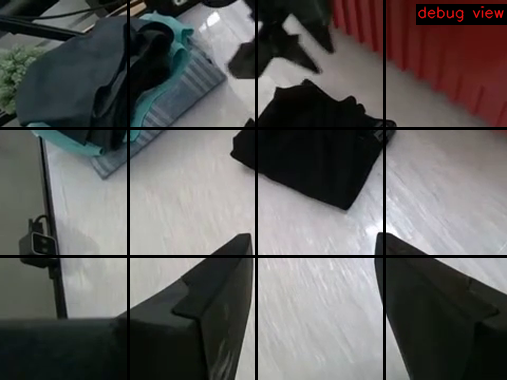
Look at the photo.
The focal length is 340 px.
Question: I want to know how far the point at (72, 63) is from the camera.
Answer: 639 millimeters.

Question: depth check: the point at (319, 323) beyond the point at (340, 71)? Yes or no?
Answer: No.

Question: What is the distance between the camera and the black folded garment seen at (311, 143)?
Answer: 494 millimeters.

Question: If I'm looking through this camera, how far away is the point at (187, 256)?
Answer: 516 millimeters.

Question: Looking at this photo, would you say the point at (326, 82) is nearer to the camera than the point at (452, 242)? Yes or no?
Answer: No.

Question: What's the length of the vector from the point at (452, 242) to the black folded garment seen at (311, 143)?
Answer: 228 millimeters.

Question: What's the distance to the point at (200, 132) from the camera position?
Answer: 609 millimeters.

